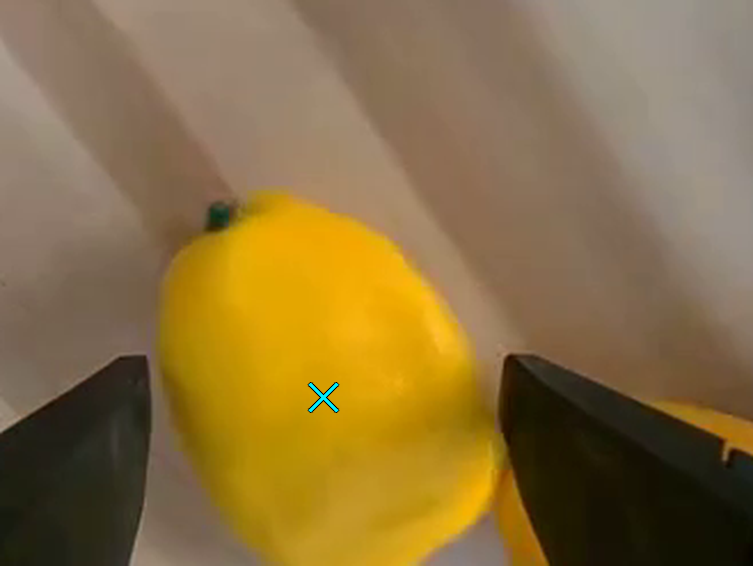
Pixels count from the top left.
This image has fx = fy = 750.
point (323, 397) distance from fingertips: 8 mm
